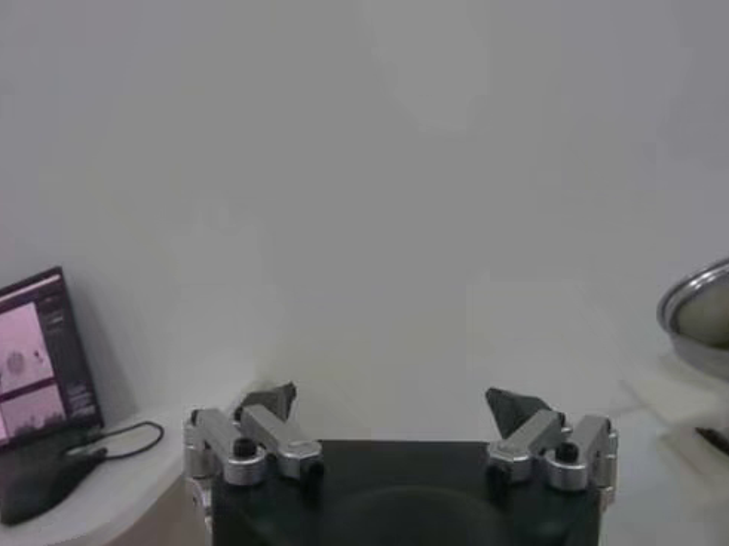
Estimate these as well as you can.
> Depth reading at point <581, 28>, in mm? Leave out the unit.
582
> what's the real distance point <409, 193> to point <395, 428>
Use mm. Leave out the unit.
334
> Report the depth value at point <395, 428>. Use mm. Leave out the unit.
703
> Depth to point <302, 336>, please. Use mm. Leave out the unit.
707
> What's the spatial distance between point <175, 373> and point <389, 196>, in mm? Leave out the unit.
421
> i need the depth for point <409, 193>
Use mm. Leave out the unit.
652
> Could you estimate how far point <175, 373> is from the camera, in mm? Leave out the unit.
748
